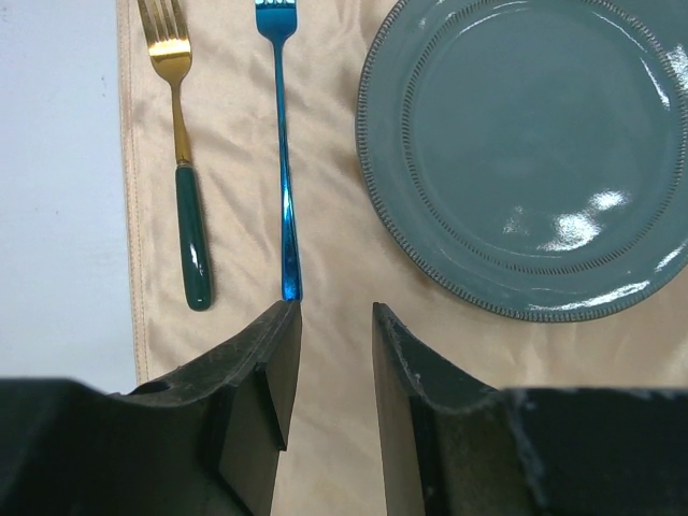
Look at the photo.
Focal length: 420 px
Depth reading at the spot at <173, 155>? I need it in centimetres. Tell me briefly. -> Roughly 24.1 centimeters.
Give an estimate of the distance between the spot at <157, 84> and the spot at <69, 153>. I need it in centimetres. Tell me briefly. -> It comes to 6.4 centimeters.
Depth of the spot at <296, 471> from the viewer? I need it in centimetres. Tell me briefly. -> The depth is 24.1 centimeters.
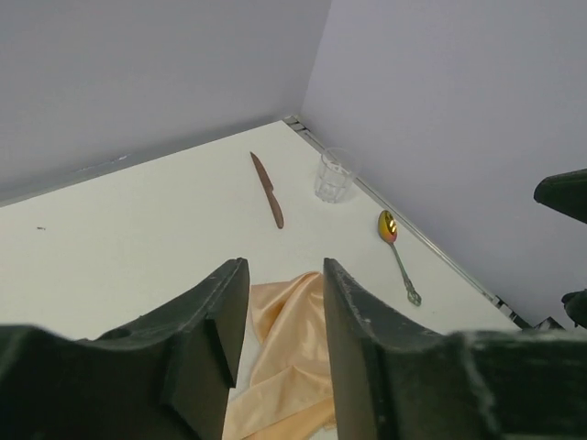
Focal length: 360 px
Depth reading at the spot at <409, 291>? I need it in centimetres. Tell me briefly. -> Roughly 65.0 centimeters.
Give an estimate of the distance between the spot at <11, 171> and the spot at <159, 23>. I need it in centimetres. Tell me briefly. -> It comes to 33.9 centimeters.
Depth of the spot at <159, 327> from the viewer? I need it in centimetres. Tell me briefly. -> The depth is 7.4 centimeters.
